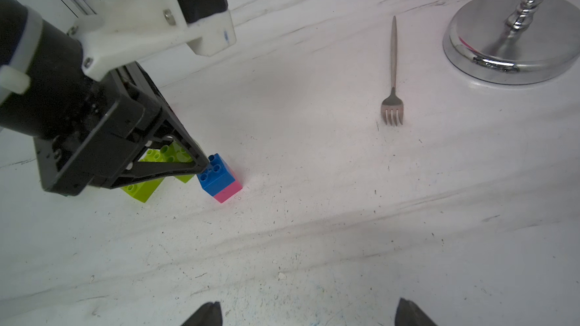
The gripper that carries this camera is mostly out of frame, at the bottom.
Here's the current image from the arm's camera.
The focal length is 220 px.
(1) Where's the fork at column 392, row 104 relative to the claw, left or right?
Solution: right
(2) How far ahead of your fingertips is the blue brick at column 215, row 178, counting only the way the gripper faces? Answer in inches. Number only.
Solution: 6.4
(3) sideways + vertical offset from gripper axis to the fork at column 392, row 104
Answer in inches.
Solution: right 4.3 / up 2.0
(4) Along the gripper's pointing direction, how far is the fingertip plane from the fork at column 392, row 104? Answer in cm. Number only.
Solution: 23.9
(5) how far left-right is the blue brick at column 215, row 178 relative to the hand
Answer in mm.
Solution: left 103
